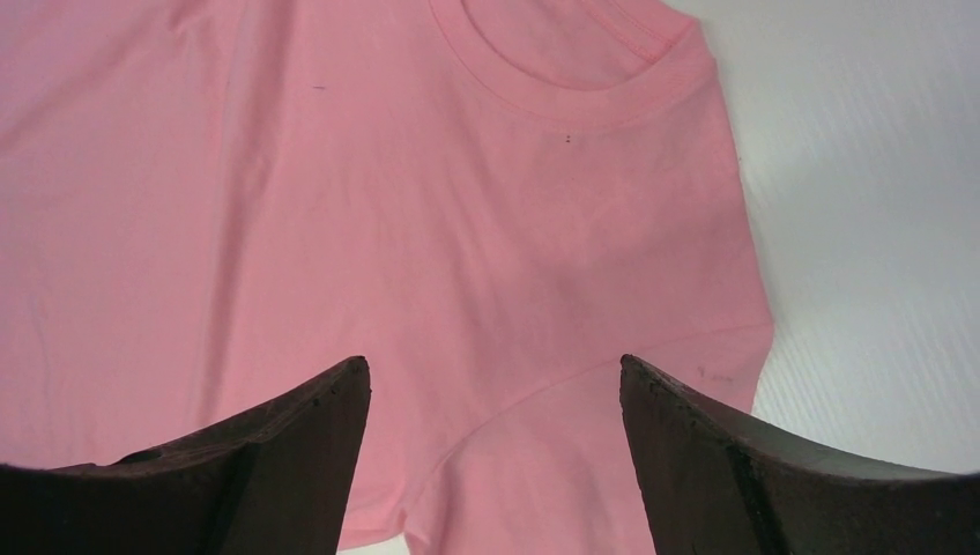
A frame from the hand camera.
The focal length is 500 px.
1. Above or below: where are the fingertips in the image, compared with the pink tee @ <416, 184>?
below
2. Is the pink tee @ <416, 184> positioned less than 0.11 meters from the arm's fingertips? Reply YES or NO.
NO
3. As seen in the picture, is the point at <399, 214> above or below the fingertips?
above
